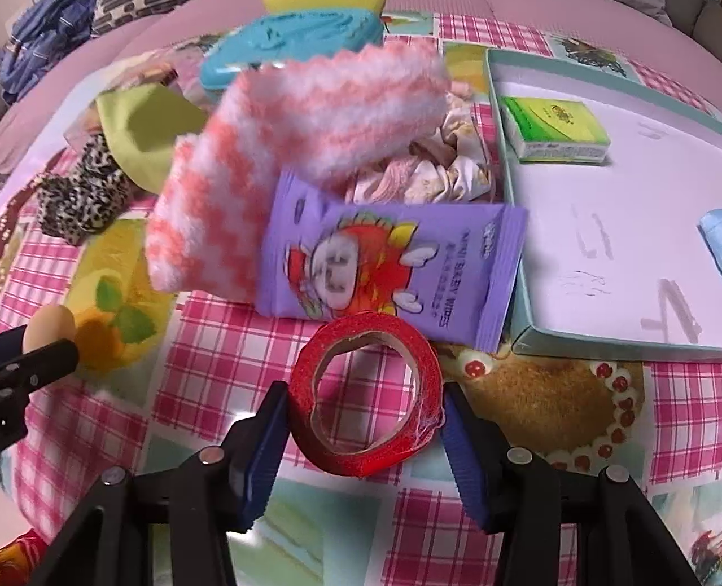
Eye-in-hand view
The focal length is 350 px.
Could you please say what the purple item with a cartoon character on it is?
It is a packet of baby wipes.
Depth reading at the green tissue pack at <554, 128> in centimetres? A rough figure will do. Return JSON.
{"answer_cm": 17}
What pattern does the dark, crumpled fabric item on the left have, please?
Leopard-like spots
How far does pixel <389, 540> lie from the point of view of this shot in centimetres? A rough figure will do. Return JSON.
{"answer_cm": 11}
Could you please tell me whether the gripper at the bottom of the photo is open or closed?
Open, around the red roll
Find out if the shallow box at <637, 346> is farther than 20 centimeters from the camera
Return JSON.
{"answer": false}
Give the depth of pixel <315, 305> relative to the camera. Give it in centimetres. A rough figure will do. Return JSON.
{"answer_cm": 13}
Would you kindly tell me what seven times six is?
Forty-two
